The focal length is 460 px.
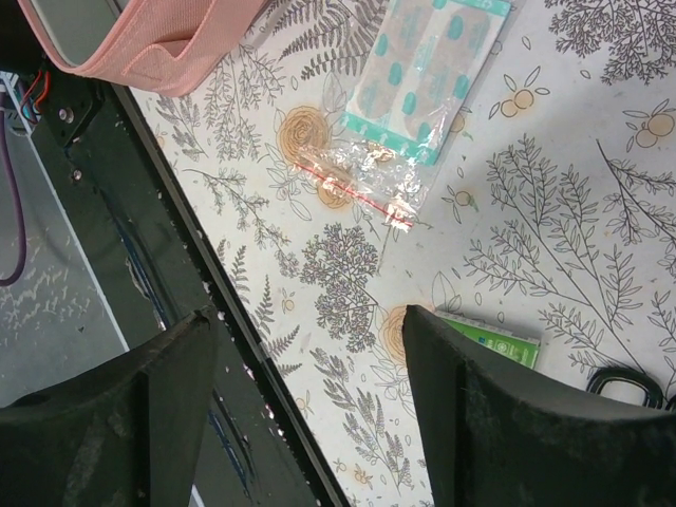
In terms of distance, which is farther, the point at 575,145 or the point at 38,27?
the point at 38,27

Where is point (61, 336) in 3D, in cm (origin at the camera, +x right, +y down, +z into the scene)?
(-29.3, 8.8, 46.4)

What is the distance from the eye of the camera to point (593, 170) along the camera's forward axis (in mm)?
231

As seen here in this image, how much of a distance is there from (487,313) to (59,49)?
0.317 meters

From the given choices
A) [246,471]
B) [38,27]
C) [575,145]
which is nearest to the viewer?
[575,145]

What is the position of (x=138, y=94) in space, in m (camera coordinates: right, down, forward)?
(-0.167, -0.133, 0.374)

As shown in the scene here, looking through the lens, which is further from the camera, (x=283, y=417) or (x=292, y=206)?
(x=283, y=417)

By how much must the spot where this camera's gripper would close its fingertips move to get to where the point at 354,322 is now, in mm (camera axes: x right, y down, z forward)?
(20, 26, 154)

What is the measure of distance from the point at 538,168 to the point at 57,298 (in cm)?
46.3

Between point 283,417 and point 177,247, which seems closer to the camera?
point 283,417

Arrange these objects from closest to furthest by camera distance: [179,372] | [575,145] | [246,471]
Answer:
[179,372], [575,145], [246,471]

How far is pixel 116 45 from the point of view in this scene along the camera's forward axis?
0.881 feet

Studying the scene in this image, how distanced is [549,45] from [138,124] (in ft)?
1.035

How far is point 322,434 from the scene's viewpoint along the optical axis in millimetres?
324

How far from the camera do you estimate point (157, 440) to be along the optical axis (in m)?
0.089

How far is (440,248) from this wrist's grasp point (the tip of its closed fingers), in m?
0.141

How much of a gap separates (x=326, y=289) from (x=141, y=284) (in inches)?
7.32

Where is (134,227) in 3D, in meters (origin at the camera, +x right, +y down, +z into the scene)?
(-0.180, -0.023, 0.393)

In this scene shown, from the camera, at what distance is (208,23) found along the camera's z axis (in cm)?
26.7

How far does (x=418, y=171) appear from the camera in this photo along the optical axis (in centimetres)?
26.8

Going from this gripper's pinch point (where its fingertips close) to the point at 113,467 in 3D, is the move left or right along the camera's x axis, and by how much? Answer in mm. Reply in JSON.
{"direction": "left", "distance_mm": 26}

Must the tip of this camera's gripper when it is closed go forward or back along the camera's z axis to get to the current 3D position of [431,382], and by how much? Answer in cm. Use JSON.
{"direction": "back", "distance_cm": 3.5}

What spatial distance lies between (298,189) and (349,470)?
198mm

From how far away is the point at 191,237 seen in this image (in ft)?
1.217

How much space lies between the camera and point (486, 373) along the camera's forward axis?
0.089 meters

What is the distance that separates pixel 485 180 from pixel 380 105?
73mm

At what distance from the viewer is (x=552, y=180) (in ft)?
0.785
